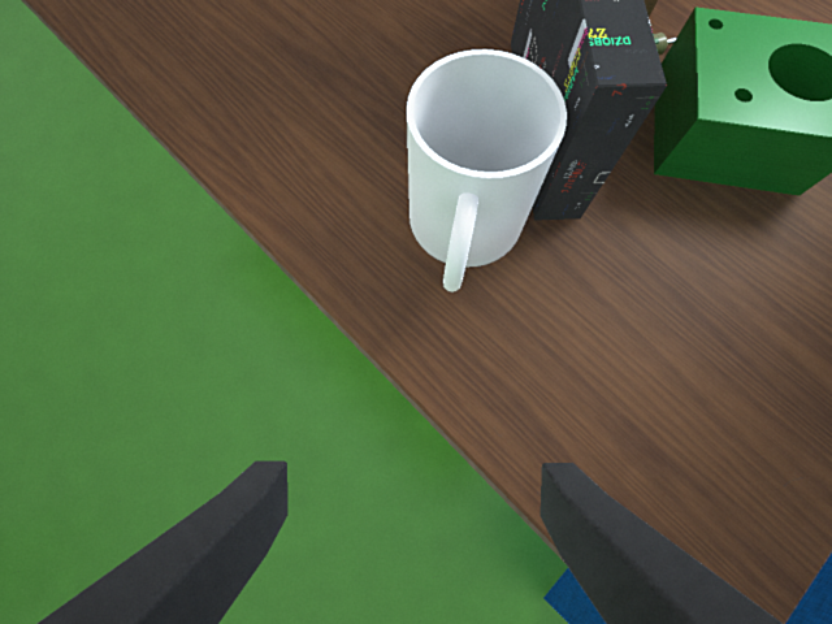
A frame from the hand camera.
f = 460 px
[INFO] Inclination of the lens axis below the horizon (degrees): 71 deg
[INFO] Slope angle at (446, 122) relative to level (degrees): 90 deg
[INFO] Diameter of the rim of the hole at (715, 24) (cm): 0.9 cm
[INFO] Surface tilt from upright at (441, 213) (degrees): 0 deg
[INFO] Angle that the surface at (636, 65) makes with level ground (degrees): 0 deg
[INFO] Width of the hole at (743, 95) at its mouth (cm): 1.1 cm
